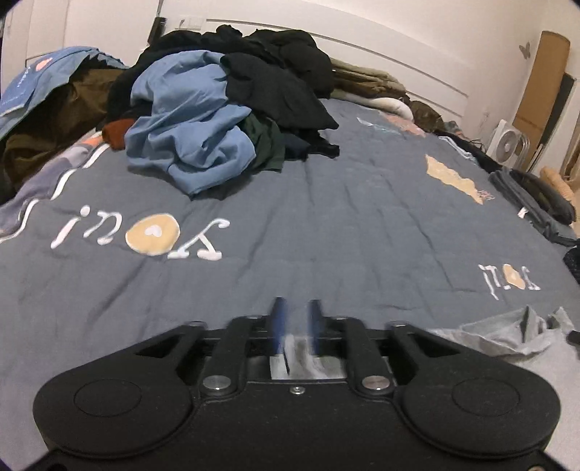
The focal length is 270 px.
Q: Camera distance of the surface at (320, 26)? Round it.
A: 109 cm
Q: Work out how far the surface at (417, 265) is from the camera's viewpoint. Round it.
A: 31 cm
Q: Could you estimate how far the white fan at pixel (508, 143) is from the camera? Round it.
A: 130 cm
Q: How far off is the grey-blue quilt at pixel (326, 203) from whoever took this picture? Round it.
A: 37 cm
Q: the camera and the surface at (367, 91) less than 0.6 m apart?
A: no
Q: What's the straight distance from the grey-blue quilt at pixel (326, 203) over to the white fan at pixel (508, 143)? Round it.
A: 173 cm
